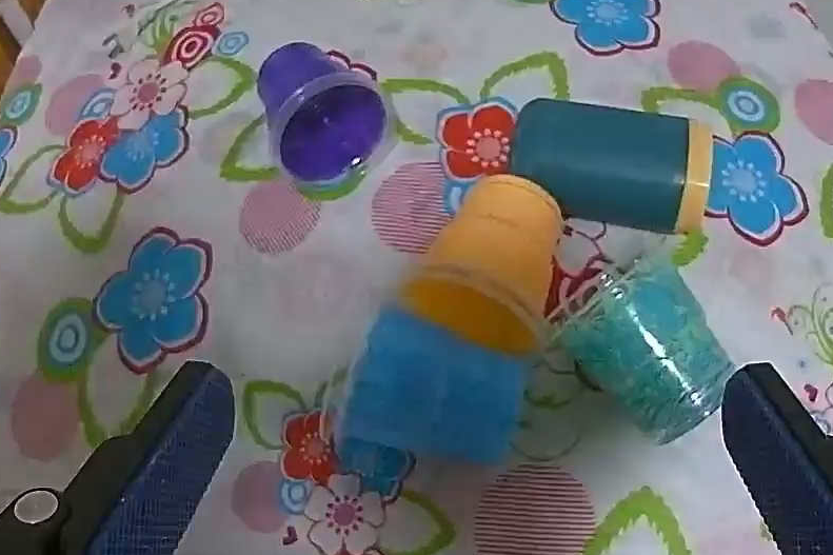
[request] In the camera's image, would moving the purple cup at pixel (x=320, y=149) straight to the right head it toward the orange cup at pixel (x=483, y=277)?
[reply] yes
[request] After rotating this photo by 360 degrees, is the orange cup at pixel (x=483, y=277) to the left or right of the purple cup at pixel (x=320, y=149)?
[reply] right
